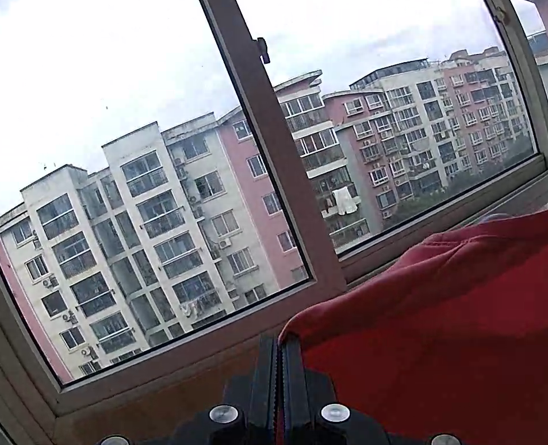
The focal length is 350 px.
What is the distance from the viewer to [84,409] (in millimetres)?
556

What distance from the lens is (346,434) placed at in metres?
0.066

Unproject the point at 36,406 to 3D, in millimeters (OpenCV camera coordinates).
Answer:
(-496, 367, 535)

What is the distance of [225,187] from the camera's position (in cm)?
66.0

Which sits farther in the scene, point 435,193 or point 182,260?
point 435,193

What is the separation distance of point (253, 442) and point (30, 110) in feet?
2.413

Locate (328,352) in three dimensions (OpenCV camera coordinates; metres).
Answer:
(0.021, 0.050, 0.128)

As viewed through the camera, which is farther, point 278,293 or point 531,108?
point 531,108

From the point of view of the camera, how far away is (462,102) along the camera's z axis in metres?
0.830

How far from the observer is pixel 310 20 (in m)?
0.697

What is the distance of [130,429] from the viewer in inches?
22.06

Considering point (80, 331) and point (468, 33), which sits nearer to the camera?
point (80, 331)

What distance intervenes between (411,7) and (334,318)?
0.948 metres

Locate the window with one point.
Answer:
(229,118)

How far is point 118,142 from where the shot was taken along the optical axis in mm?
607

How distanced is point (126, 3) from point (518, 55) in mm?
1117

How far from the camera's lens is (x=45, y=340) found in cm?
58.4

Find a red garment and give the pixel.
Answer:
(504, 320)

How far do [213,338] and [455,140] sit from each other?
2.500 ft
